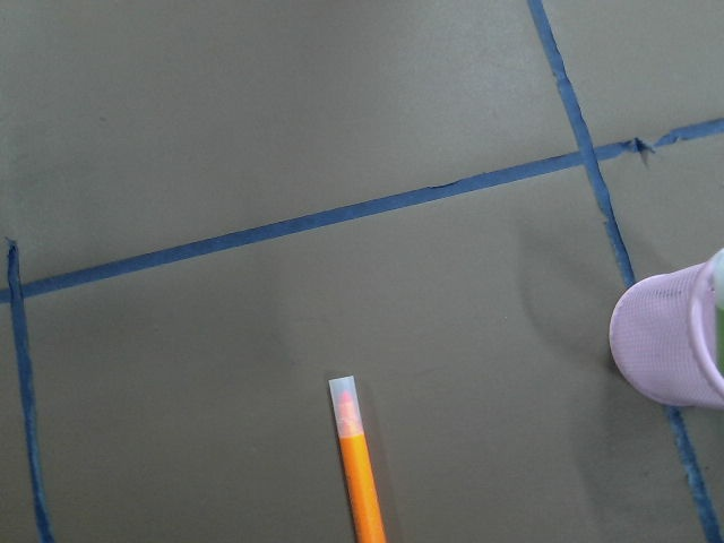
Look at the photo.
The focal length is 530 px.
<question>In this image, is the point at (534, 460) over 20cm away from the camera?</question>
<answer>Yes</answer>
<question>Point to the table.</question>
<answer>(226, 112)</answer>
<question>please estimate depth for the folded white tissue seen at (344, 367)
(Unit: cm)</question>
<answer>No folded white tissue in view, so I can't say.</answer>
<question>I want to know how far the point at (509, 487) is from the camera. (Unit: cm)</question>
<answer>I'd say 32cm.</answer>
